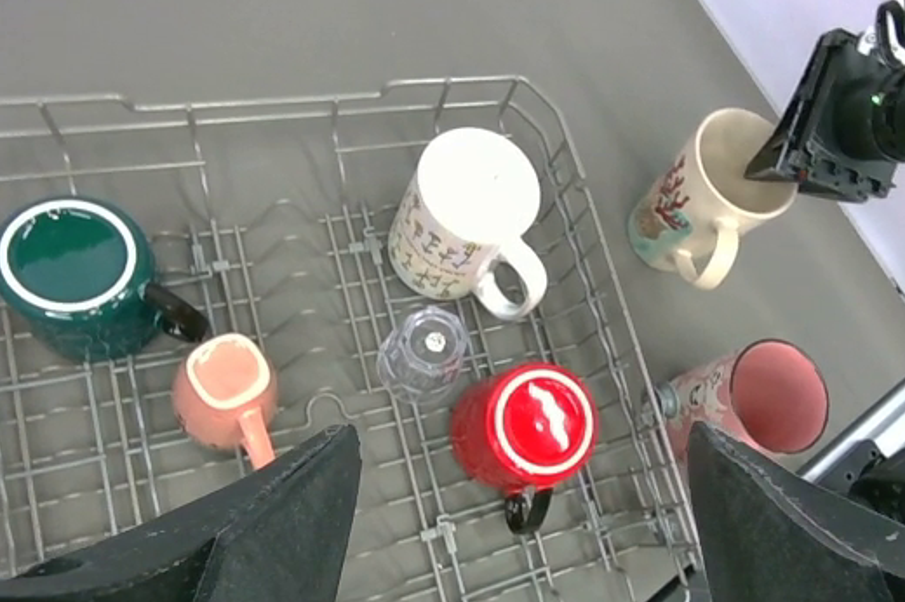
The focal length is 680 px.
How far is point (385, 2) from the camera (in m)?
0.625
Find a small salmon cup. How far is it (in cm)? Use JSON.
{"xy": [223, 390], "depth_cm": 40.3}
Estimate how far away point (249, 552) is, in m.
0.091
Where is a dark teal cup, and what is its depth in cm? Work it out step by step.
Location: (72, 267)
Endpoints: (29, 205), (134, 352)
Span in the image = √((134 - 29)² + (352 - 205)²) = 181 px
Physical span ≈ 11.0 cm
Depth = focal length · physical span / span in the image = 680 · 11.0 / 181 = 41.3 cm
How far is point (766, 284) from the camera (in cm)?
67.1
